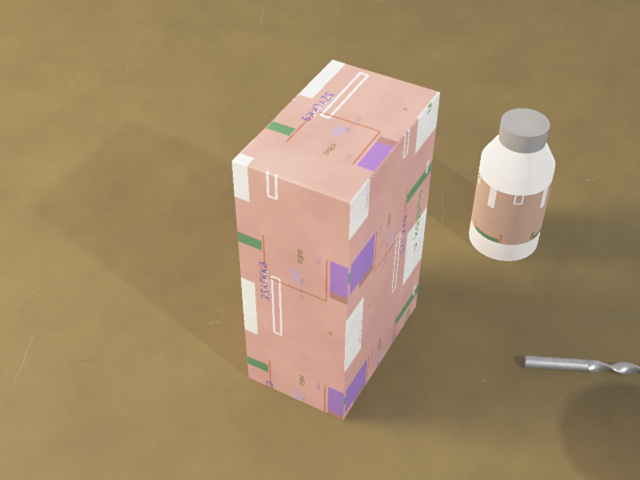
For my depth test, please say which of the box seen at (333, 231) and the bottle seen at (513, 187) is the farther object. bottle
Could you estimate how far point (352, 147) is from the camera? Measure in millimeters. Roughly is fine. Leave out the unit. 444
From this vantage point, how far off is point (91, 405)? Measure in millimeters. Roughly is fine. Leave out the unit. 535
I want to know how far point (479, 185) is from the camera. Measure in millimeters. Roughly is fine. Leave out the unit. 603
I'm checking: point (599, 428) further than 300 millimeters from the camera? yep
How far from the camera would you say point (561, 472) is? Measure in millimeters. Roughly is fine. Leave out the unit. 504
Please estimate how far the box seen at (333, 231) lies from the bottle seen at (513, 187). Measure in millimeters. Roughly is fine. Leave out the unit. 190
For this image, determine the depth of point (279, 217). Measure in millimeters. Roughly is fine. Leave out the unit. 445
